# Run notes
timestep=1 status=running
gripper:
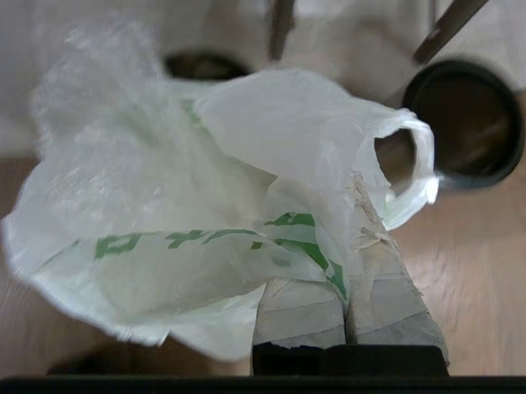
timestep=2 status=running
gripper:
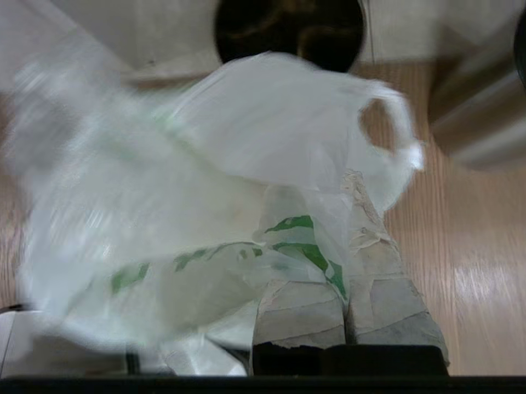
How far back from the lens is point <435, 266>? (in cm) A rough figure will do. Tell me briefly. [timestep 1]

Roughly 79 cm.

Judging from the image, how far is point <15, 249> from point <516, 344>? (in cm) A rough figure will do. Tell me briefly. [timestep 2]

They're about 107 cm apart.

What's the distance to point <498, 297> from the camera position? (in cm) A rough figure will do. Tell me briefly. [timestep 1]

79 cm or so.

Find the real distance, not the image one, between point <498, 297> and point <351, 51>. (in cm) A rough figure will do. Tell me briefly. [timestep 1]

I'd say 69 cm.

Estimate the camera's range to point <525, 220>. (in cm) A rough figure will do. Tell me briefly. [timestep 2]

I'd say 67 cm.

